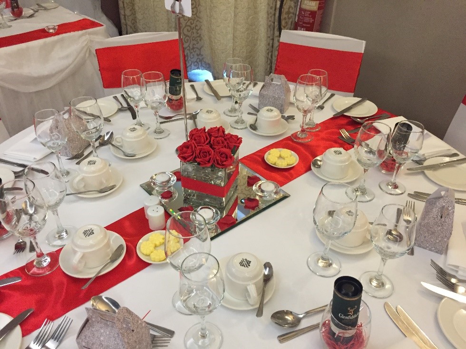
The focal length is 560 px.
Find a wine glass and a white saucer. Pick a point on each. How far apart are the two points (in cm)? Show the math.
Wine glass: at (184, 243), depth ≈ 96.3 cm
White saucer: at (90, 270), depth ≈ 106.3 cm
Offset in the image plane ≈ 19.9 cm
Depth offset = 106.3 - 96.3 = 10.0 cm
Distance = sqrt(offset in the image plane^2 + depth offset^2) = sqrt(19.9^2 + 10.0^2) = 22.3 cm
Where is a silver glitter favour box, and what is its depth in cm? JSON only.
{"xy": [436, 221], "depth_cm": 110.4}
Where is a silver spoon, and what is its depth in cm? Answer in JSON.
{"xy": [266, 281], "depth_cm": 104.0}
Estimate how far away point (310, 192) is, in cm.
129.1
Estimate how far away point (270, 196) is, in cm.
126.4
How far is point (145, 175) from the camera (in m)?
1.335
